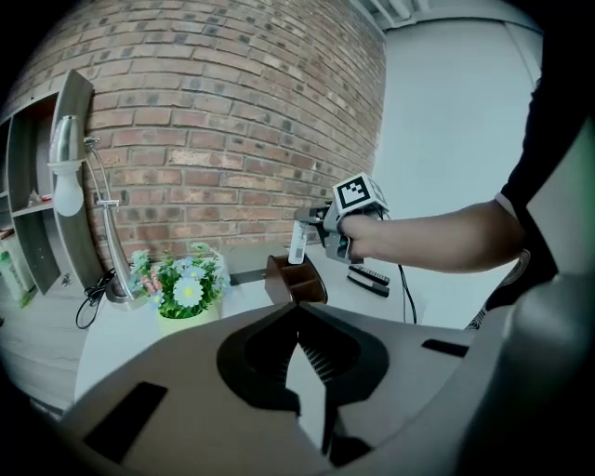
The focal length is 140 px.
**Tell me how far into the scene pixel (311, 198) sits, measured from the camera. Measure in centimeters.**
66.1

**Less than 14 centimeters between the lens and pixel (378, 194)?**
no

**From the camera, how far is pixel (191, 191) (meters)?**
0.376

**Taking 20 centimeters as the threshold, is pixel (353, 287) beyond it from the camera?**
yes

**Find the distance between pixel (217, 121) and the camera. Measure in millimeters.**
328

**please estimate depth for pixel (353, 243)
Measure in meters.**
0.242

